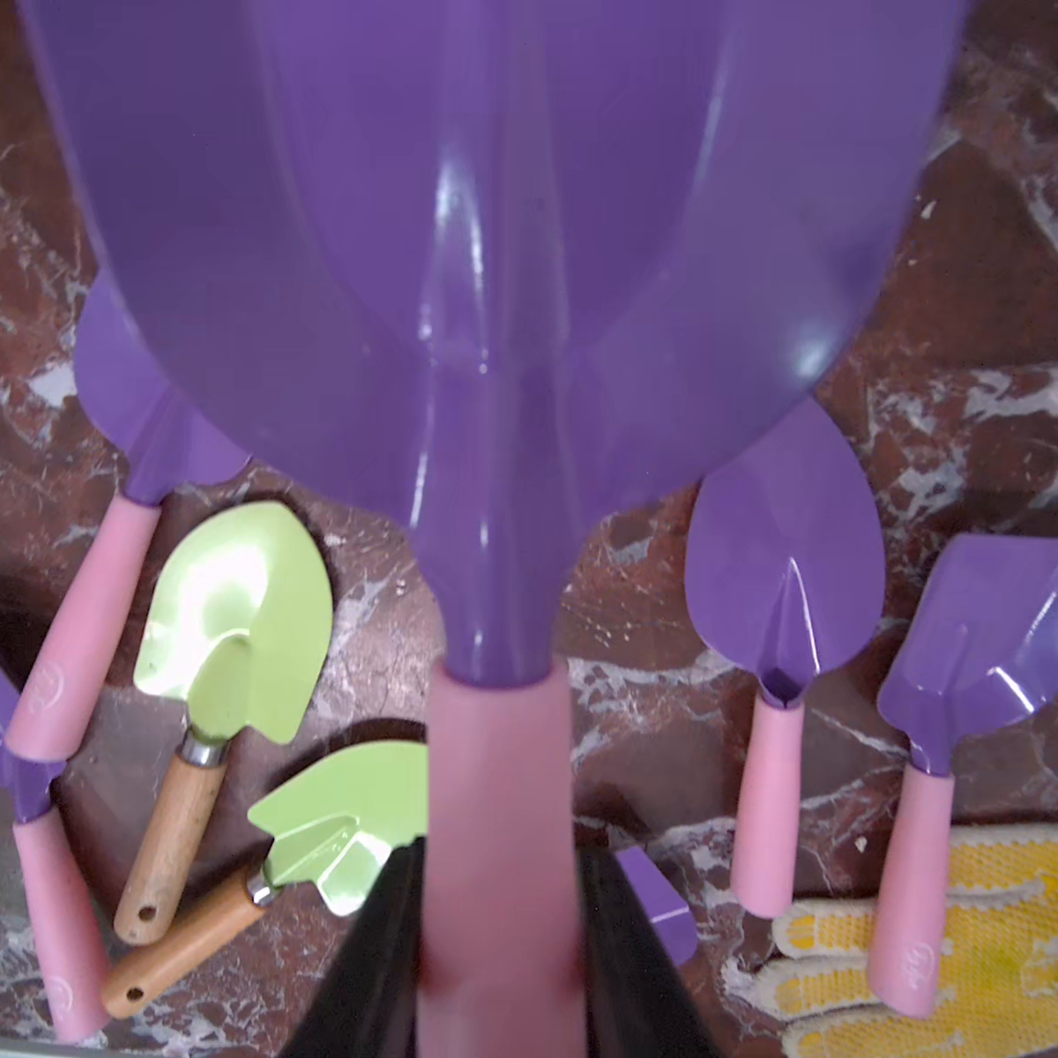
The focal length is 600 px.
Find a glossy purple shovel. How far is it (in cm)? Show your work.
Location: (1019, 597)
Edges: (875, 918), (1044, 539)
Size in the image = √((1044 - 875)² + (918 - 539)²) = 415 px
True size ≈ 16.8 cm
Distance = focal length · true size / size in the image = 600 · 16.8 / 415 = 24.3 cm
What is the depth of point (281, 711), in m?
0.259
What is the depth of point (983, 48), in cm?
19.4
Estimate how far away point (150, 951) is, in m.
0.271
